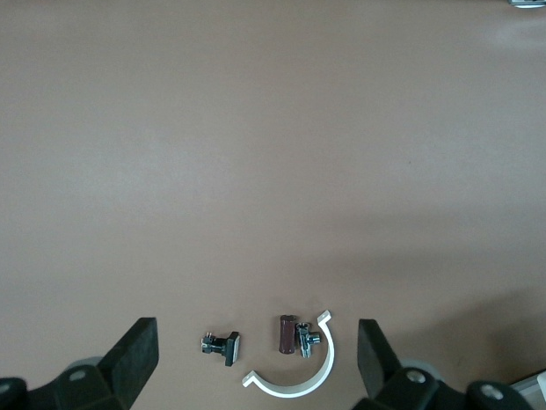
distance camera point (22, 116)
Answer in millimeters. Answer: approx. 591 millimeters
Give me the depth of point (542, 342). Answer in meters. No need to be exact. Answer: approx. 0.63 meters
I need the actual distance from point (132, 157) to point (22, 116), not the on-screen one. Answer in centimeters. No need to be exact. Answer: approx. 20 centimeters
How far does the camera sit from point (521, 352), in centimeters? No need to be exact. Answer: approx. 63 centimeters
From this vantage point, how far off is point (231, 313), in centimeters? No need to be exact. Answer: approx. 61 centimeters
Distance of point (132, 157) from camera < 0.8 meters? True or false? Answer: true
